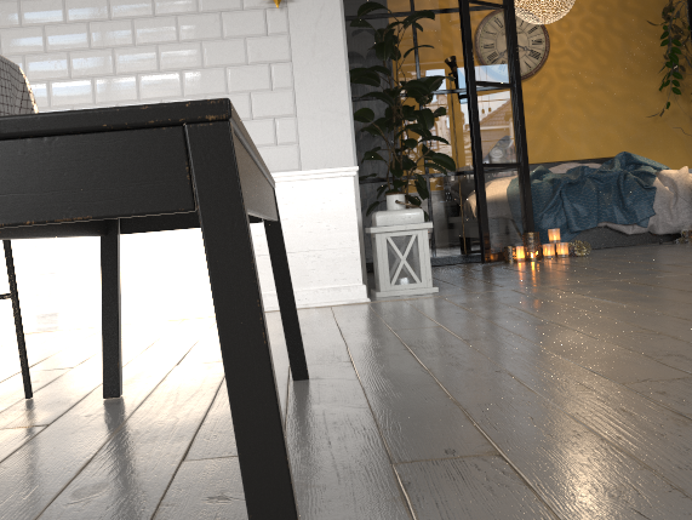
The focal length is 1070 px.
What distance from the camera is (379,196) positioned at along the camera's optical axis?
7.49 meters

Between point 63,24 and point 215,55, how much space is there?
67 centimetres

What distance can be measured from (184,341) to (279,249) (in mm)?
1344

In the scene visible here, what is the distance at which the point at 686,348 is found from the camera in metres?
2.43

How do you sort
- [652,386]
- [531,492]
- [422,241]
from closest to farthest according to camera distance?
[531,492] → [652,386] → [422,241]

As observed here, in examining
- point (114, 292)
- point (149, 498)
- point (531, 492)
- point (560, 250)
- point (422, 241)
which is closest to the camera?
point (531, 492)

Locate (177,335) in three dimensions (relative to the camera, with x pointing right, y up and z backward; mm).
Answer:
(-607, -269, -3891)

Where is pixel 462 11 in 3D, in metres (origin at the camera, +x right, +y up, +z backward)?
(0.77, 1.64, -7.01)

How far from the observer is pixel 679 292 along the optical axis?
3834 millimetres

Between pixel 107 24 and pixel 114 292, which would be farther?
pixel 107 24

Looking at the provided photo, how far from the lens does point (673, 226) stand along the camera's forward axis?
7901 mm

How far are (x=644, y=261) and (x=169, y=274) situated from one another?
108 inches

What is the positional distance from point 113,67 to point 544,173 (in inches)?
182

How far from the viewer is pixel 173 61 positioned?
15.1 ft

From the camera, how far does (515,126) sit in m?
7.43

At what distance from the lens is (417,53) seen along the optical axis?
7.46 m

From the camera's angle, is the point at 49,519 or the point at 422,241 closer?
the point at 49,519

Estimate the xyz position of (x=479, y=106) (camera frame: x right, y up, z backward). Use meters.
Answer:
(0.89, 1.03, -7.11)

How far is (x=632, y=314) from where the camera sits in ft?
10.7

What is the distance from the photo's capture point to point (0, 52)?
459 cm

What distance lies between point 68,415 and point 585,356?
114cm

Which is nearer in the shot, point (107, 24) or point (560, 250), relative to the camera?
point (107, 24)

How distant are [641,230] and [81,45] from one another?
4.80 m
